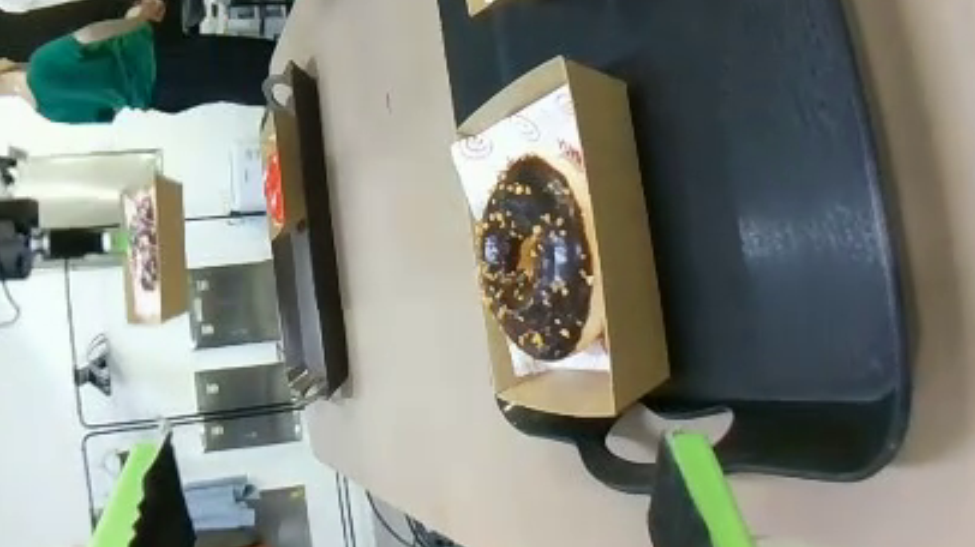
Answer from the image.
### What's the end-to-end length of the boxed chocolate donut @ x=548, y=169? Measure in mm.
146

